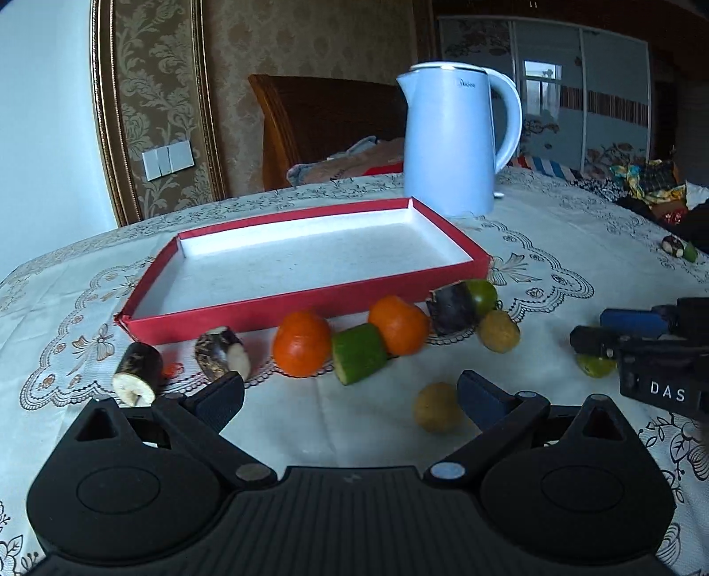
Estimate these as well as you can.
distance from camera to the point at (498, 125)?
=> 305.3 cm.
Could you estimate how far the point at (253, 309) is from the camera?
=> 24.6 cm.
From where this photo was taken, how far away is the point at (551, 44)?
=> 221.1 cm.
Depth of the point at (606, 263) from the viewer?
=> 32.4 cm.
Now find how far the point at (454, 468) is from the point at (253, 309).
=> 21.0 cm.
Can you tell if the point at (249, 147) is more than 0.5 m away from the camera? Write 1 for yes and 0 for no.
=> 1
